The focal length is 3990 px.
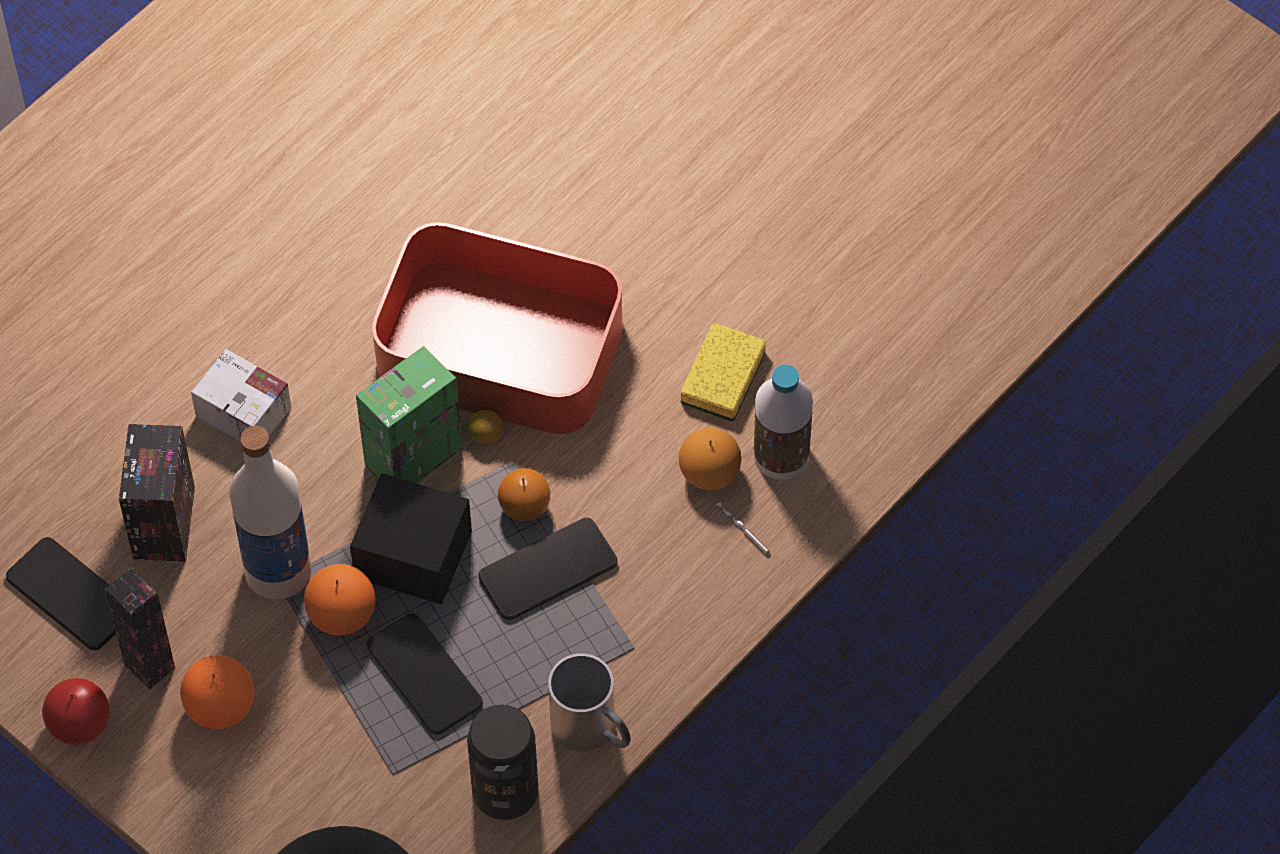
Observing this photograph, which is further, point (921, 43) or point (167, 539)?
point (921, 43)

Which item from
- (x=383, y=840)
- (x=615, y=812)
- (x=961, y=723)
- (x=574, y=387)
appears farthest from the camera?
(x=615, y=812)

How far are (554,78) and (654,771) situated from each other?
0.955m

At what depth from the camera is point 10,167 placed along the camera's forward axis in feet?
15.815

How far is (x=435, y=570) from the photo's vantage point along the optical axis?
14.600 feet

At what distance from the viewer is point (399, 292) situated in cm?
468.7

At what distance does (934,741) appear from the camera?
400.4 centimetres

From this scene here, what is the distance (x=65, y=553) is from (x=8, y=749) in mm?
784

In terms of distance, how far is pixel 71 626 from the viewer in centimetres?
449.8

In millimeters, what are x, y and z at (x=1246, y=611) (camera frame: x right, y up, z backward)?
(732, -223, -4811)

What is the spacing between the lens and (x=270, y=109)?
486.1cm

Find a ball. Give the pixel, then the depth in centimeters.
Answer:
(485, 426), 459.2 centimeters

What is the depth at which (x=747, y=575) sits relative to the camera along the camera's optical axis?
4535mm

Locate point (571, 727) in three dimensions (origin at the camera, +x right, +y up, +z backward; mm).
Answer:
(-75, -330, -4376)

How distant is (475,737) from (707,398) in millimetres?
569

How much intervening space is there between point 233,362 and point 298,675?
39.1 centimetres

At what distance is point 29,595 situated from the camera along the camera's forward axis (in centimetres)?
451.8
